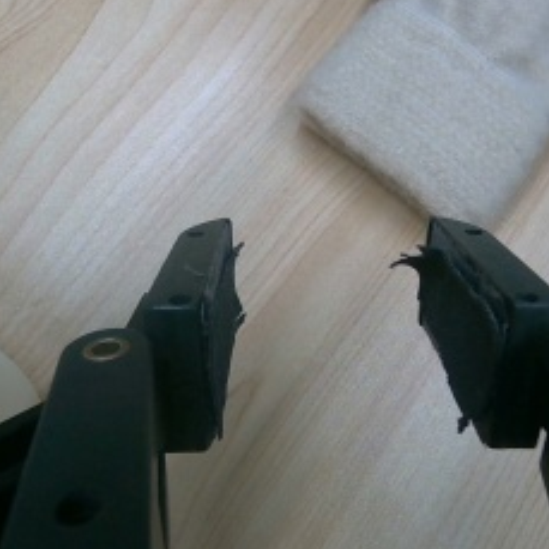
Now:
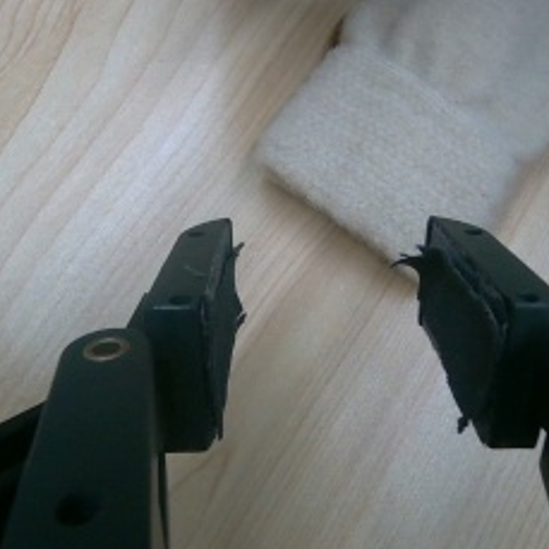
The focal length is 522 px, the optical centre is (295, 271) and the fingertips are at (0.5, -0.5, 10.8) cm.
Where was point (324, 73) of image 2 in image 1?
[367, 24]
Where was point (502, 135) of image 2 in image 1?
[537, 93]
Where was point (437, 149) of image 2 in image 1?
[474, 103]
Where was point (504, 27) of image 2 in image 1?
out of view
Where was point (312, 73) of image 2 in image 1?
[355, 24]
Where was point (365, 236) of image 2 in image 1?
[400, 181]
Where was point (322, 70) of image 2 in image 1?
[365, 22]
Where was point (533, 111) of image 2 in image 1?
out of view
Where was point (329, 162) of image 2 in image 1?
[368, 109]
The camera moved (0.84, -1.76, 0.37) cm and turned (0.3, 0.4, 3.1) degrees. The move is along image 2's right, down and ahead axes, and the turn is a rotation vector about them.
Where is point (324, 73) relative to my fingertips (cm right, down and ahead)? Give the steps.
Same point in image 1: (367, 24)
Lens distortion: small
Without the rotation = (367, 24) rotated by (-0.3, -0.4, -3.1) degrees = (350, 24)
Disparity in y = 24 - 73 = -49 px
Pixels from centre = 24 - 271 = -247 px
Depth = (focal length · move down - pixels from centre · move ahead) / disparity = (522 · (-1.76) - (-247) · 0.37) / (-49) = (-918.72 - (-91.39)) / (-49) = -827.33 / (-49) = 16.9 cm
Right of the camera = (x - centre x) · depth / focal length = (324 - 295) · 16.9 / 522 = 0.9 cm
Down from the camera = (y - centre y) · depth / focal length = (73 - 271) · 16.9 / 522 = -6.4 cm
From the fingertips = (right, down, depth) - fingertips = (0.9, -6.4, 16.9) - (0.5, -0.5, 10.8) = (0.4, -5.9, 6.1) cm
Between the fingers? no
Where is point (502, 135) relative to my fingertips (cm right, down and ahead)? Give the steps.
Same point in image 1: (537, 93)
Lens distortion: small
Without the rotation = (537, 93) rotated by (-0.3, -0.4, -3.1) degrees = (522, 84)
Disparity in y = 84 - 135 = -51 px
Pixels from centre = 84 - 271 = -187 px
Depth = (focal length · move down - pixels from centre · move ahead) / disparity = (522 · (-1.76) - (-187) · 0.37) / (-51) = (-918.72 - (-69.19)) / (-51) = -849.53 / (-51) = 16.7 cm
Right of the camera = (x - centre x) · depth / focal length = (502 - 295) · 16.7 / 522 = 6.6 cm
Down from the camera = (y - centre y) · depth / focal length = (135 - 271) · 16.7 / 522 = -4.4 cm
From the fingertips = (right, down, depth) - fingertips = (6.6, -4.4, 16.7) - (0.5, -0.5, 10.8) = (6.1, -3.9, 5.9) cm
Between the fingers? no
